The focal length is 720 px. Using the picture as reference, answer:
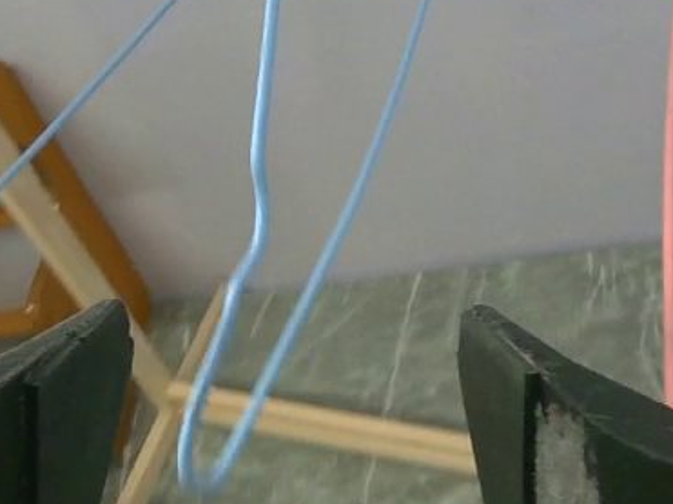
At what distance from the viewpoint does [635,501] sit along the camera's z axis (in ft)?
0.217

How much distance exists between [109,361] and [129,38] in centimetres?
45.0

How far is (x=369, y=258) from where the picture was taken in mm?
708

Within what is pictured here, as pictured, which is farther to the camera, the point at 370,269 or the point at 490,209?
the point at 370,269

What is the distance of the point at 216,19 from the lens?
517 millimetres

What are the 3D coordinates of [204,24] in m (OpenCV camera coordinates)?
(-0.098, -0.168, 0.520)

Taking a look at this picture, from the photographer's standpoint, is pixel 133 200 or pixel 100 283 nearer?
pixel 100 283

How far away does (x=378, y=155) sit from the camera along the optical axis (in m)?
0.612

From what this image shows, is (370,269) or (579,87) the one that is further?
(370,269)

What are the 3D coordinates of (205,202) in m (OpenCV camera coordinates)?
(-0.121, -0.046, 0.657)

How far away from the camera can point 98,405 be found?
0.126m

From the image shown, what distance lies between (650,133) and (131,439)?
52.5 cm

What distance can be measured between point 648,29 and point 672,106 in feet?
0.231

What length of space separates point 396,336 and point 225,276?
0.622ft

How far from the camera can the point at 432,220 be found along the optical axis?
2.200 ft

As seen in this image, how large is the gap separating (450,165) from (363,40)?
14.6 cm

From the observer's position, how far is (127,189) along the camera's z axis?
64.7 cm

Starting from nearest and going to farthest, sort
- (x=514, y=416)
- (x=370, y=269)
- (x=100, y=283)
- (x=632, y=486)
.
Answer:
(x=632, y=486)
(x=514, y=416)
(x=100, y=283)
(x=370, y=269)

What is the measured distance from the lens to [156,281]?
0.743 metres

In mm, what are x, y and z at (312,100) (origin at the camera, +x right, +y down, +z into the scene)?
(-19, -122, 571)

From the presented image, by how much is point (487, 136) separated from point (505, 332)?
497 mm

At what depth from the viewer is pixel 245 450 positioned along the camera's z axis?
621 millimetres

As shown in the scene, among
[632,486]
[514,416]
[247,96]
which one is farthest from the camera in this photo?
[247,96]
